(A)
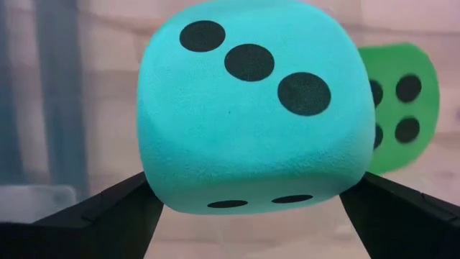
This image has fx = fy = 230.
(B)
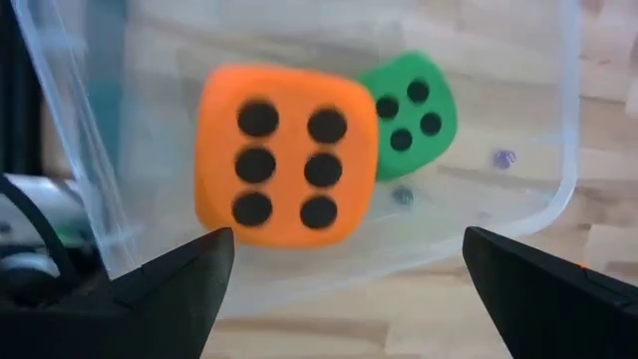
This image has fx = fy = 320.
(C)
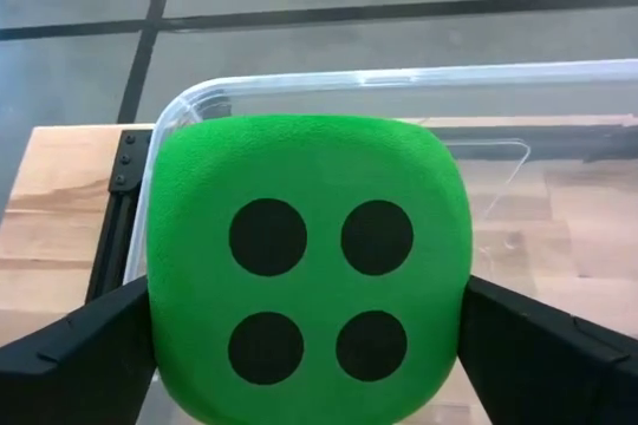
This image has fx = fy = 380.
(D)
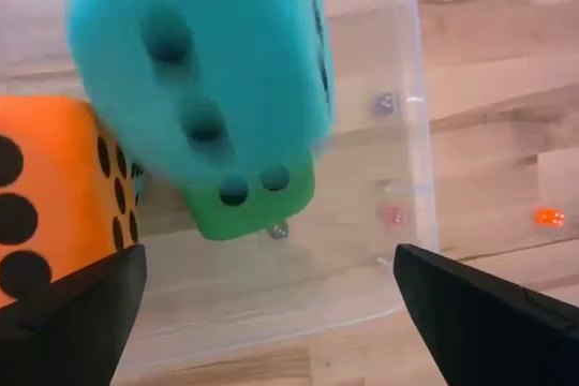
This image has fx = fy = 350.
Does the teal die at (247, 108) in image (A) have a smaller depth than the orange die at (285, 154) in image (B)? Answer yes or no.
yes

